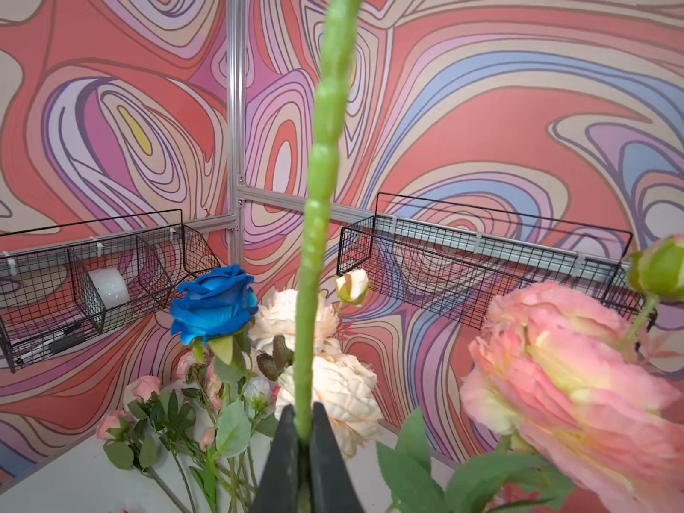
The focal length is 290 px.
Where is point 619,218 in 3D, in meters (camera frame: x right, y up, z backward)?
(0.402, 0.052, -0.492)

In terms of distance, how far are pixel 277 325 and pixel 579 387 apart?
0.540 ft

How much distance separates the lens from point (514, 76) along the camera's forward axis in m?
0.52

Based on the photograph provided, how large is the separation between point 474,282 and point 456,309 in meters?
0.06

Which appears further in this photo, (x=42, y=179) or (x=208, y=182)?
(x=208, y=182)

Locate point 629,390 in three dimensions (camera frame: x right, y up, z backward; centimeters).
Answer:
(10.1, -4.5, -12.0)

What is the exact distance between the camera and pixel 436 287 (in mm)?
637

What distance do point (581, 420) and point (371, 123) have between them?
23.72 inches

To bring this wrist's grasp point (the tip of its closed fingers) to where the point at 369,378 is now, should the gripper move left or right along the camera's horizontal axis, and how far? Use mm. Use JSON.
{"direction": "right", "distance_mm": 35}

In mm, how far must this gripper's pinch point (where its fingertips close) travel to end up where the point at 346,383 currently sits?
107

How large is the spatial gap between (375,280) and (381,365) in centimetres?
20.1

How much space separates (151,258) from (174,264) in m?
0.06

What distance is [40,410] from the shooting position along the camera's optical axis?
0.50 meters

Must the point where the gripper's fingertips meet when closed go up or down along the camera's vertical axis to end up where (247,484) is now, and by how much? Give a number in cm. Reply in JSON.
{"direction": "down", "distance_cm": 35.0}

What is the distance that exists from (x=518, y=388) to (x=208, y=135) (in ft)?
2.61

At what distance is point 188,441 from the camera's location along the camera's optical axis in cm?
55.7

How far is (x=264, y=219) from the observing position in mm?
811

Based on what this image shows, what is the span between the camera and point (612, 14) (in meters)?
0.46

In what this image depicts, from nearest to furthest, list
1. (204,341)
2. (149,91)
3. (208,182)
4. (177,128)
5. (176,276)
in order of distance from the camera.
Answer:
(204,341)
(149,91)
(177,128)
(176,276)
(208,182)

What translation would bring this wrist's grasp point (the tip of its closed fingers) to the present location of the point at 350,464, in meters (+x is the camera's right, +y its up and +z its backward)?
(0.029, -0.353, -0.511)

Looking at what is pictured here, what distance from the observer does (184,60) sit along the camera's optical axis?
1.997 feet

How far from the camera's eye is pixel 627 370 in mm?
125

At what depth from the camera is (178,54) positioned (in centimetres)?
59.4

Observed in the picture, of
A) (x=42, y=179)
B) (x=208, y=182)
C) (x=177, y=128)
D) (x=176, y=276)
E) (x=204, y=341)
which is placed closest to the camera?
(x=204, y=341)

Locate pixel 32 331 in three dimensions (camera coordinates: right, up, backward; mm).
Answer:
(-566, -130, -445)

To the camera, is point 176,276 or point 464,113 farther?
point 176,276

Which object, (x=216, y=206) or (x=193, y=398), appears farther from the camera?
(x=216, y=206)
